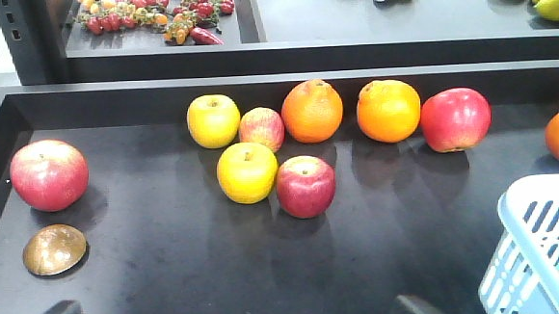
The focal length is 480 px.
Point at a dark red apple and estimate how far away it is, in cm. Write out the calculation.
Location: (455, 117)
Edges: (455, 88), (455, 150)
Size in pixels = 150 - 88 = 62 px
Physical size: about 8.8 cm
Distance = focal length * physical size / size in pixels = 480 * 8.8 / 62 = 68.1 cm
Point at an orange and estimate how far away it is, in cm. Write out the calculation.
Location: (311, 111)
Edges: (290, 134), (334, 89)
Size in pixels = sqrt((334 - 290)^2 + (134 - 89)^2) = 63 px
Physical size: about 9.0 cm
Distance = focal length * physical size / size in pixels = 480 * 9.0 / 63 = 68.6 cm
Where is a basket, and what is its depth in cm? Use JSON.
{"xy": [519, 288], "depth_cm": 43.8}
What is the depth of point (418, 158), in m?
0.72
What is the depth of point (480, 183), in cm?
67.9
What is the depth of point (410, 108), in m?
0.69
